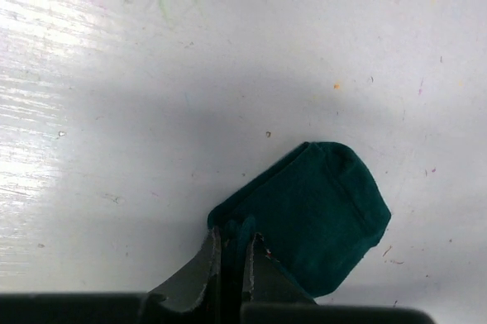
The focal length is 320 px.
The left/right gap between the gripper fingers and the dark teal sock at x=325, y=211 measures 46 mm right.
The depth of the dark teal sock at x=325, y=211 is 179 mm.
